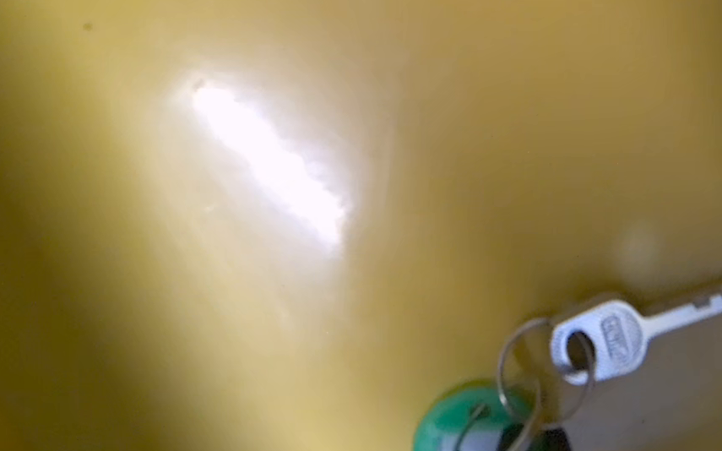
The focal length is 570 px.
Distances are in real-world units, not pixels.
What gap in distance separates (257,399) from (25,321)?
35 millimetres

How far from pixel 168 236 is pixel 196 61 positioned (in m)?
0.03

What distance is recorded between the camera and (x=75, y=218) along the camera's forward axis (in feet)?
0.31

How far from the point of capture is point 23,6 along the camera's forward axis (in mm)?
84

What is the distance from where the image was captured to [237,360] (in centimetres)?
10.0

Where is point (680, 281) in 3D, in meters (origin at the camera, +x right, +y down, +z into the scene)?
(0.051, 0.009, 0.083)

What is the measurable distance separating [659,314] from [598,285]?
0.036ft

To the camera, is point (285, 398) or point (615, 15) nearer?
point (615, 15)

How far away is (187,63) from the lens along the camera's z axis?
0.274ft

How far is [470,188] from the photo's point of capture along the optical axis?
0.08m

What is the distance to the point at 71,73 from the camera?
0.284 feet

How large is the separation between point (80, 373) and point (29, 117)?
3.8cm

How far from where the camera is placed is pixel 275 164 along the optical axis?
86mm

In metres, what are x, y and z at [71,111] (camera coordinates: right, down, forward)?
(-0.037, -0.015, 0.088)

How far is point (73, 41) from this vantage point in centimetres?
8.5

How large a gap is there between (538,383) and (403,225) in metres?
0.03

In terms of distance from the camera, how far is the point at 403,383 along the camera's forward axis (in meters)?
0.10

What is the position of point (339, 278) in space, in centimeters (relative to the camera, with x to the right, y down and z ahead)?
(-0.2, 0.7, 9.2)

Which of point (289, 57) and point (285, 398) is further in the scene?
point (285, 398)

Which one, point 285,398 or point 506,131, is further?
point 285,398
